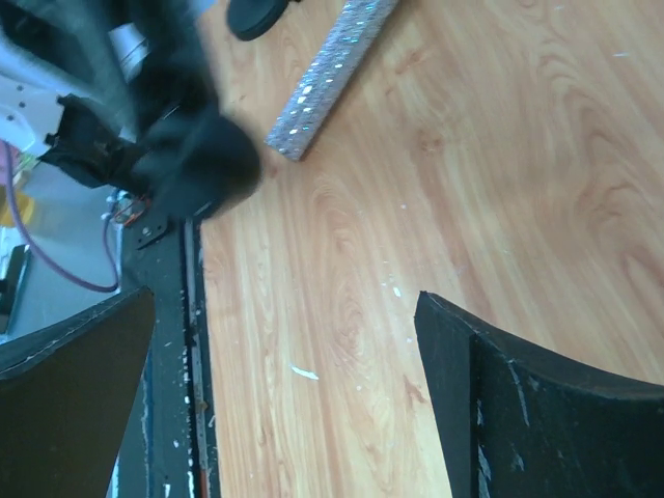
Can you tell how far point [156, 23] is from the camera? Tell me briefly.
Point [156, 23] lies at roughly 14 cm from the camera.
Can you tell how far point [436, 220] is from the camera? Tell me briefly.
Point [436, 220] lies at roughly 35 cm from the camera.
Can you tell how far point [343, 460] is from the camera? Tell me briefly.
Point [343, 460] lies at roughly 34 cm from the camera.
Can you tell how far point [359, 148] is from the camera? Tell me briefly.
Point [359, 148] lies at roughly 41 cm from the camera.
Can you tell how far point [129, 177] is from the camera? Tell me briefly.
Point [129, 177] lies at roughly 55 cm from the camera.
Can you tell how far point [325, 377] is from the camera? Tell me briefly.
Point [325, 377] lies at roughly 36 cm from the camera.
